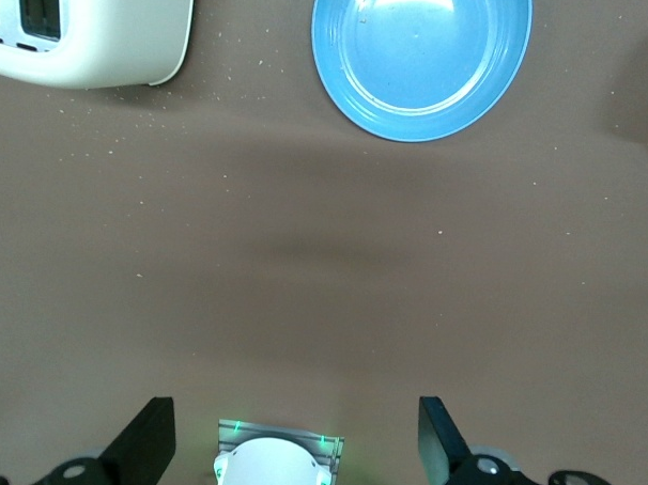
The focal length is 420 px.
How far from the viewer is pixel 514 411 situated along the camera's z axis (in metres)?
0.590

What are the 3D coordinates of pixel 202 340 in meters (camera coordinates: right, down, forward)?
(-0.167, 0.135, 0.567)

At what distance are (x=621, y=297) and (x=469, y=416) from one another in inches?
10.21

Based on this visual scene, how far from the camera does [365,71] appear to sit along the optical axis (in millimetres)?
412

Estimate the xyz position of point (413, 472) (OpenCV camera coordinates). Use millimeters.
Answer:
(143, 370, 654)

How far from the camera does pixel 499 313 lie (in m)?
0.525

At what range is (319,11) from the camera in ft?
1.247

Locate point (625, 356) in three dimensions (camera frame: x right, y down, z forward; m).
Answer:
(0.399, 0.151, 0.541)

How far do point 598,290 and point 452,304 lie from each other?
0.176 m

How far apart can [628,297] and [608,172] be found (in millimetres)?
170

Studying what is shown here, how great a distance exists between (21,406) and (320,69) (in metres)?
0.674

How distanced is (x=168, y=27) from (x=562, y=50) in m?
0.366

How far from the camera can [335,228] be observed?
48.9cm

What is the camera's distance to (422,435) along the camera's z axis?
0.143 m

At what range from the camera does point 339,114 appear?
17.20 inches

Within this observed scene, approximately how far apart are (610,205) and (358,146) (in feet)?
0.952

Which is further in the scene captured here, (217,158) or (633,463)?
(633,463)

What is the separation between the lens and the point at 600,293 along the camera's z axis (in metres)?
0.506

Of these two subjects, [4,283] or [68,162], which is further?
[4,283]

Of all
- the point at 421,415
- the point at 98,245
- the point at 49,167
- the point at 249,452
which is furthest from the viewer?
the point at 249,452

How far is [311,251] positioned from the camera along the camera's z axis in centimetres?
50.3

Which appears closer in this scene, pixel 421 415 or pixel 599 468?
pixel 421 415

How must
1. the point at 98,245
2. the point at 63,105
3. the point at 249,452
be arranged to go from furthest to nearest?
the point at 249,452, the point at 98,245, the point at 63,105
